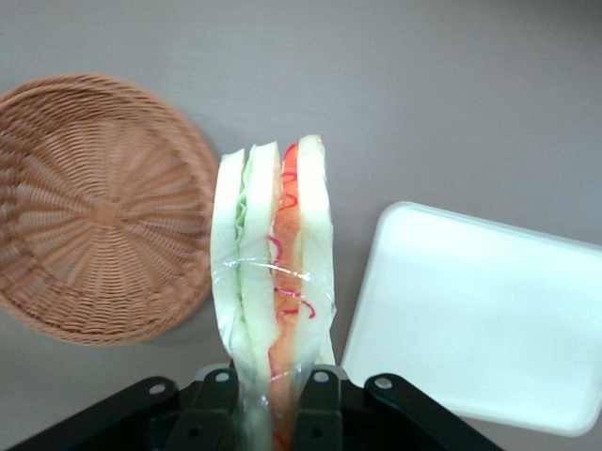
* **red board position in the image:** not in view
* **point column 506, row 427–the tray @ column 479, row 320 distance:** 174 mm
